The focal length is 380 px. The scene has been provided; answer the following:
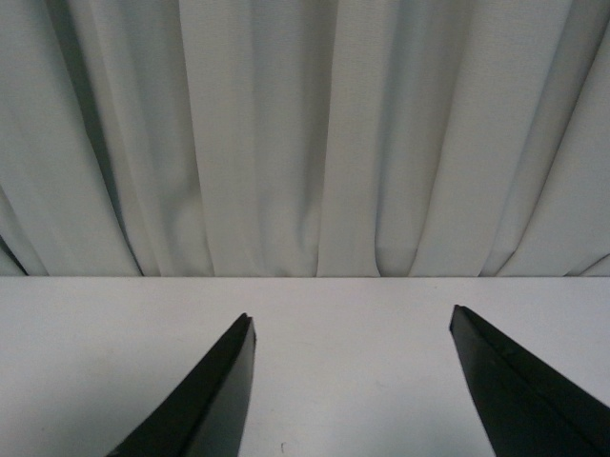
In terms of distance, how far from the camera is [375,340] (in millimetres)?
450

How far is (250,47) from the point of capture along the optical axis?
0.350m

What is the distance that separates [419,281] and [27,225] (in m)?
0.541

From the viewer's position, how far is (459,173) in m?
0.418

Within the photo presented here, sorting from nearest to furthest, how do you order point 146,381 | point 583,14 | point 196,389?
point 196,389 → point 583,14 → point 146,381

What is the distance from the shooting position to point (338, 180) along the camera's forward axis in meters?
0.432

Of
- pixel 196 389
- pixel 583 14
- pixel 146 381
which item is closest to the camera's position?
pixel 196 389

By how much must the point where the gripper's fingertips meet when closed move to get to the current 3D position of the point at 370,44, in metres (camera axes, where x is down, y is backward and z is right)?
(-0.196, -0.245, 0.052)

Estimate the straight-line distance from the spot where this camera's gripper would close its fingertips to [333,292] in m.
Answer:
0.428

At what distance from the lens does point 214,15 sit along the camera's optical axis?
33.6 cm

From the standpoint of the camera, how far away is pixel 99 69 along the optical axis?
15.42 inches

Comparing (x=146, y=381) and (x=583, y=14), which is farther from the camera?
(x=146, y=381)

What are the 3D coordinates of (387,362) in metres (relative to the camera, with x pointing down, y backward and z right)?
(0.145, -0.423, 0.092)

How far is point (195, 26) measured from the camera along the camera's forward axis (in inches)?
13.50

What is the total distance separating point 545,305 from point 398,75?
359 mm

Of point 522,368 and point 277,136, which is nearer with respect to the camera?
point 522,368

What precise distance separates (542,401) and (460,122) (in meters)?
0.367

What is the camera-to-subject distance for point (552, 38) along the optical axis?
1.105 ft

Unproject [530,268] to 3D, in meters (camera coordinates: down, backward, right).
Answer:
(0.050, -0.525, 0.314)

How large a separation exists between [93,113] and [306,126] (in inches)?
9.47

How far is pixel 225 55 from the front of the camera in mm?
355

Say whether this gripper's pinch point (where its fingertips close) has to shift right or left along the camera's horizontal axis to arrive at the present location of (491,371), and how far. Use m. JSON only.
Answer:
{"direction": "right", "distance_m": 0.032}

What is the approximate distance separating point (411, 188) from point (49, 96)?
0.407m

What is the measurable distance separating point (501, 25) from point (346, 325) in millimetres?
352

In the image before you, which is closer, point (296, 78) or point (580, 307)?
point (296, 78)

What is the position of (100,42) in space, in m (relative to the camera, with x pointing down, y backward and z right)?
(-0.178, -0.351, -0.191)

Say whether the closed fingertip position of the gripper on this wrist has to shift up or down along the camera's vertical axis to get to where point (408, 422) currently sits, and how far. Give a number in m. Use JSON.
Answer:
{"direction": "down", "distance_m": 0.159}
